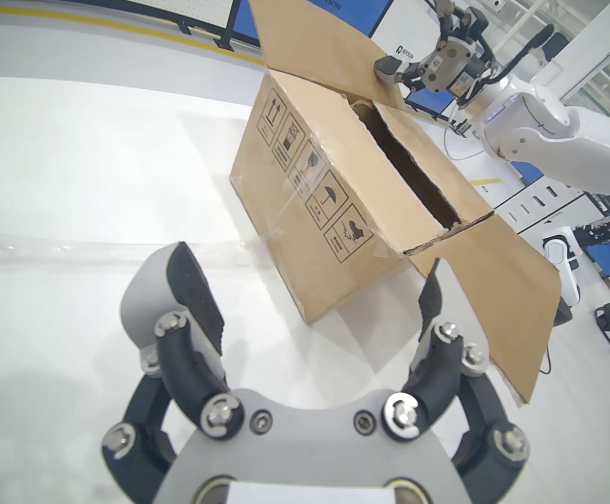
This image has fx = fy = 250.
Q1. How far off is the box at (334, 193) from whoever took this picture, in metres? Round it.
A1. 0.22 m

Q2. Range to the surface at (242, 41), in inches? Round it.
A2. 77 in

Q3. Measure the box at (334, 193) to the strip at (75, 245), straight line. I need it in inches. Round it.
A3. 10 in

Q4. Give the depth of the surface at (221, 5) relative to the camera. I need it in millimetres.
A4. 1676 mm

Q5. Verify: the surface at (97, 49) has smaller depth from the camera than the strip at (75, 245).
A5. no

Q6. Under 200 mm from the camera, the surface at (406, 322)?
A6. no

